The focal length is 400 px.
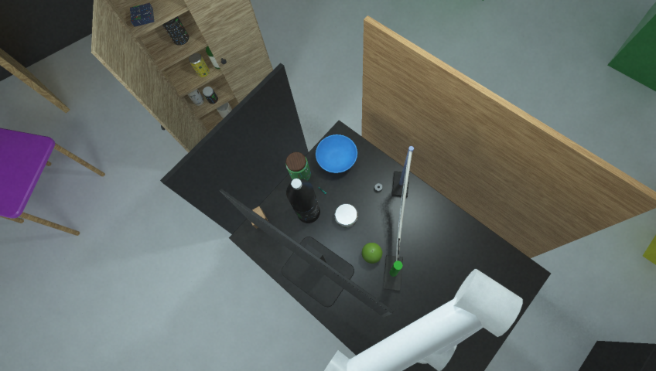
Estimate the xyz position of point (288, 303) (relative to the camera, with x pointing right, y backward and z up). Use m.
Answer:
(-0.213, -2.117, -0.631)

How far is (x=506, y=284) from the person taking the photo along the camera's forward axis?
1.34m

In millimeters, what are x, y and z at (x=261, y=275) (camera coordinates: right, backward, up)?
(-368, -2177, -496)

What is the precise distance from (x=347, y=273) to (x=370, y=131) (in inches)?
30.85

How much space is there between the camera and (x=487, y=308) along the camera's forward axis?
0.80 metres

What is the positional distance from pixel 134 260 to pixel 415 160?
1.66 metres

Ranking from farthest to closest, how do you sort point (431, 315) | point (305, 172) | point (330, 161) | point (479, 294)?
point (330, 161), point (305, 172), point (431, 315), point (479, 294)

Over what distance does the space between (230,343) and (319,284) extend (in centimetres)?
97.1

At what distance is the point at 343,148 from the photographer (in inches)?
60.73

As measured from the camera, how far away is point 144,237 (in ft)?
7.54

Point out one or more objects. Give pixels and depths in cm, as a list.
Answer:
- can (346, 215): 142.6 cm
- jar (298, 166): 139.5 cm
- bottle (303, 200): 123.3 cm
- bowl (336, 153): 154.5 cm

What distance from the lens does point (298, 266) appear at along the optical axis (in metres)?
1.40

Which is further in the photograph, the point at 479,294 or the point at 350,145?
the point at 350,145

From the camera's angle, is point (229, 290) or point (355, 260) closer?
point (355, 260)

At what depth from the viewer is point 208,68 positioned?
207.6 centimetres

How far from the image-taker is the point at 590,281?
204.5cm

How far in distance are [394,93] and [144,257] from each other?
1.70 metres

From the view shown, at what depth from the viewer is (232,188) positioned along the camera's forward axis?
1890 mm
